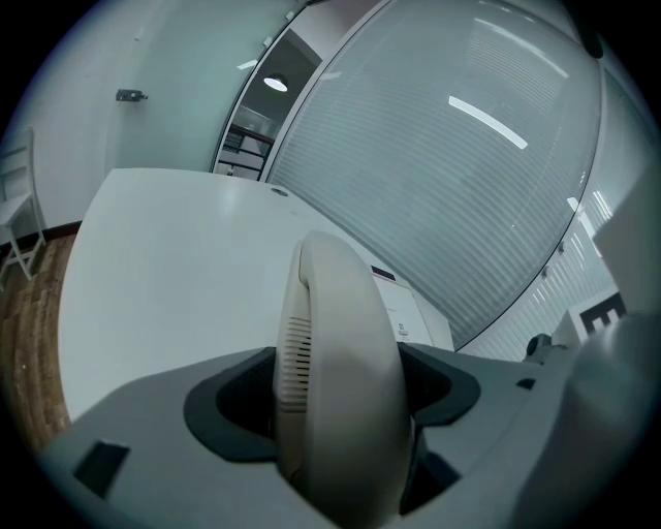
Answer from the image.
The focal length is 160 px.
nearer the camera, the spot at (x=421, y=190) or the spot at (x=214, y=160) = The spot at (x=421, y=190).
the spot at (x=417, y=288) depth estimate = 45.7 centimetres.
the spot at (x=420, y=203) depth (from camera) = 40.1 centimetres.
